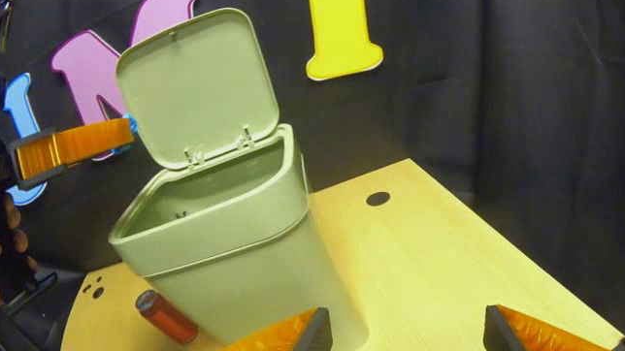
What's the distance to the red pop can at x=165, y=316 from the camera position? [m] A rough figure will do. About 0.43 m.
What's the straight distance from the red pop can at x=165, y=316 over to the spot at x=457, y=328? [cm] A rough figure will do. About 45 cm.
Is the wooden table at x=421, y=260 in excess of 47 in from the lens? No.
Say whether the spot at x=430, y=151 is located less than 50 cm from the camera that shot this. No.
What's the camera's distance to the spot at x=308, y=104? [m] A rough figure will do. About 0.63 m.
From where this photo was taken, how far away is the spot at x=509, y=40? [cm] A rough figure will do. About 50 cm.
